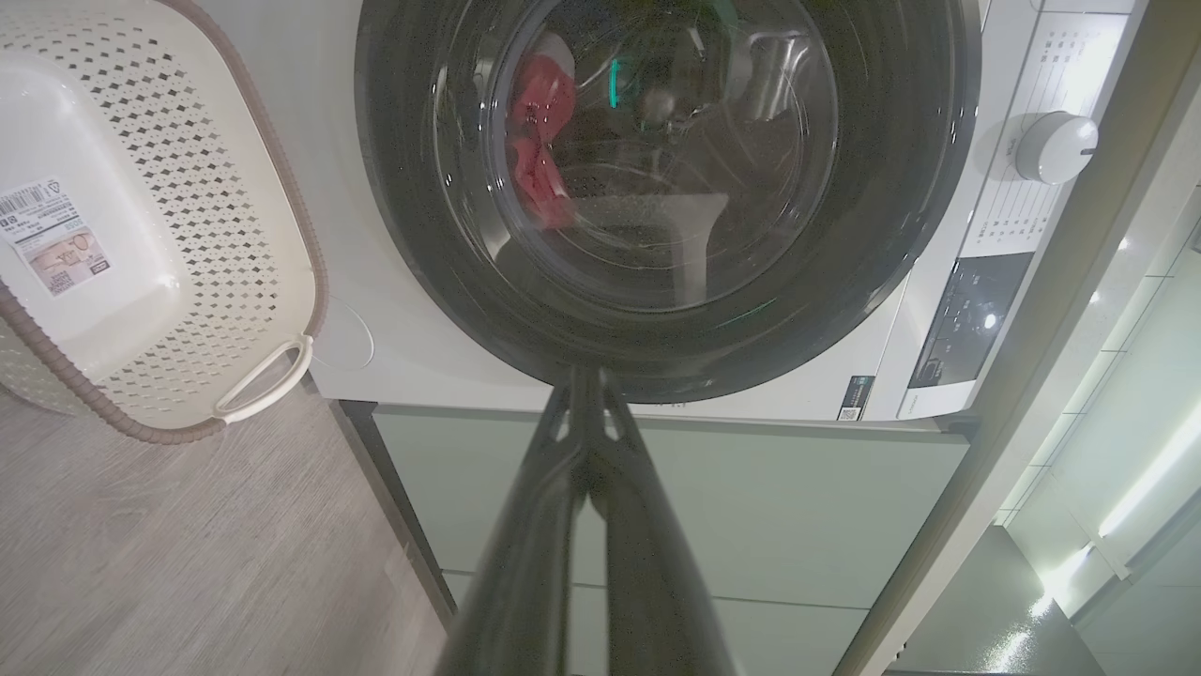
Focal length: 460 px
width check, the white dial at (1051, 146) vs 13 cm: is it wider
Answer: No.
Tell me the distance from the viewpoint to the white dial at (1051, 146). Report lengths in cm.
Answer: Approx. 35.5 cm.
